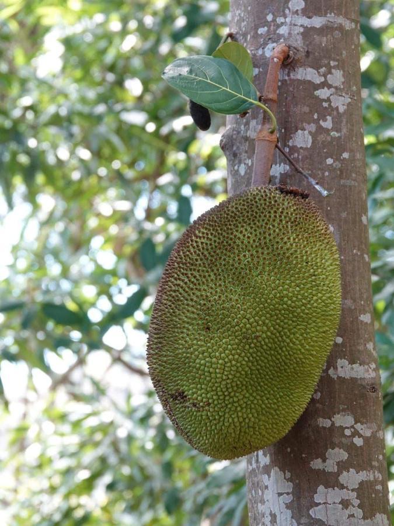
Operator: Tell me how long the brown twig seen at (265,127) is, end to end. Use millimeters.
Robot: My estimate is 190 mm.
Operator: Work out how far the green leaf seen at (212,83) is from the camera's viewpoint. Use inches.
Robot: The camera is 48.8 in from the green leaf seen at (212,83).
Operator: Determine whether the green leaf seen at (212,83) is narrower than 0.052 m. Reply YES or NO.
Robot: NO
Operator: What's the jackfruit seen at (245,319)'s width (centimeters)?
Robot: It measures about 22.8 cm.
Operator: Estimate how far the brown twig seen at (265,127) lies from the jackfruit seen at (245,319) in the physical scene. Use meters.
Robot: Around 0.270 m, point to point.
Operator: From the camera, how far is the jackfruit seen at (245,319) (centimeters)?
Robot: Looks like 117.8 cm.
